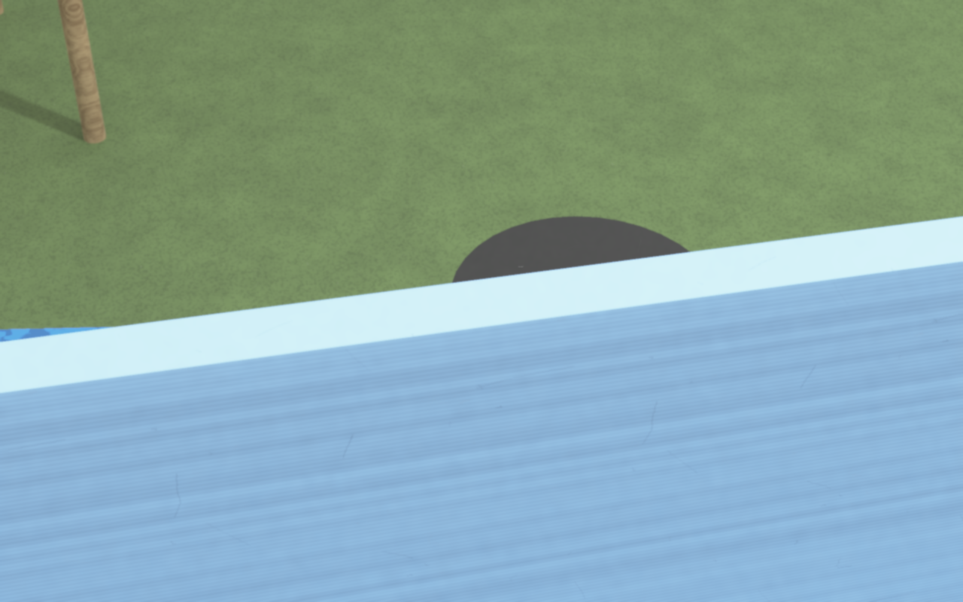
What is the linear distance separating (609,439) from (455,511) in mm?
20

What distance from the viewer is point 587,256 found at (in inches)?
9.53

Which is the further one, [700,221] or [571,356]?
[700,221]

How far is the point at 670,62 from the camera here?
1.989m

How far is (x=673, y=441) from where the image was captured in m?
0.171

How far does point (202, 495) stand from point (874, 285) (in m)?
0.080

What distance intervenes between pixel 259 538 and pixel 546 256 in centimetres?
9.2

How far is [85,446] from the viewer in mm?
149

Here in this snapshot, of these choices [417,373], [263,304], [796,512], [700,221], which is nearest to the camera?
[417,373]

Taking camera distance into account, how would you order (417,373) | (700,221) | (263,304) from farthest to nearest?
(700,221) > (263,304) > (417,373)

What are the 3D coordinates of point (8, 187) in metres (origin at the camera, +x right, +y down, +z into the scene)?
(-0.579, -0.139, 1.727)

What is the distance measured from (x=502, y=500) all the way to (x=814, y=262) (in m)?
0.046

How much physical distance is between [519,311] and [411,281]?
4.790 ft

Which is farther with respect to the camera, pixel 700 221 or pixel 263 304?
pixel 700 221

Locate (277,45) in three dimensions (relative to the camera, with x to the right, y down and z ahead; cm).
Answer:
(-28.8, -36.2, 199.8)

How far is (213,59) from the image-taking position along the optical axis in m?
1.965

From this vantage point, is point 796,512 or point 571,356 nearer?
point 571,356

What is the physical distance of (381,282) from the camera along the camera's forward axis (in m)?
1.608

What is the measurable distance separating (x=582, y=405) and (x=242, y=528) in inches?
1.65

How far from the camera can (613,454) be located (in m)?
0.170

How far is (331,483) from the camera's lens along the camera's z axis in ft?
0.530

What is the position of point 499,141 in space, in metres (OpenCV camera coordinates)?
(0.023, -0.206, 1.829)

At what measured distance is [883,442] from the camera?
18.0 centimetres
